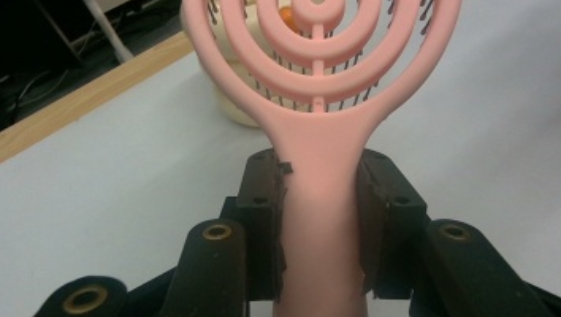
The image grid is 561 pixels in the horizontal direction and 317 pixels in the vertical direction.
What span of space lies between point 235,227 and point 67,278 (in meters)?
0.225

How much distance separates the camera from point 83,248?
24.7 cm

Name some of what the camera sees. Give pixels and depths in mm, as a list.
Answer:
- pink brush (320, 214): 82 mm

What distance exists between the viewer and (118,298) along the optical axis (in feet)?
0.180

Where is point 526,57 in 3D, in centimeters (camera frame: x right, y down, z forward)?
(19.9, -8.1, 27.5)

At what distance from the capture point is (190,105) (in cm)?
32.5

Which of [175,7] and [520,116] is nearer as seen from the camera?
[520,116]

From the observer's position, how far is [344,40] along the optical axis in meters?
0.086

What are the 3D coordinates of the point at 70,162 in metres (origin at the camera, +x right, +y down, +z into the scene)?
(-0.189, 0.004, 0.310)

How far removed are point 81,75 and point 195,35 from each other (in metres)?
1.836

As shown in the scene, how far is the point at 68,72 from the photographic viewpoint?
1.678 metres

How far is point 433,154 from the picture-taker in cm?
23.6

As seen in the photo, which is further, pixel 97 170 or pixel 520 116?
pixel 97 170

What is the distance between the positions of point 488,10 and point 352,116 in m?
0.325

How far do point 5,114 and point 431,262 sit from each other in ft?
6.348

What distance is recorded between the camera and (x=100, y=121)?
13.38 inches

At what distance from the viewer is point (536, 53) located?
27.7cm

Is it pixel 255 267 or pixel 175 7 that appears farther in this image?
pixel 175 7
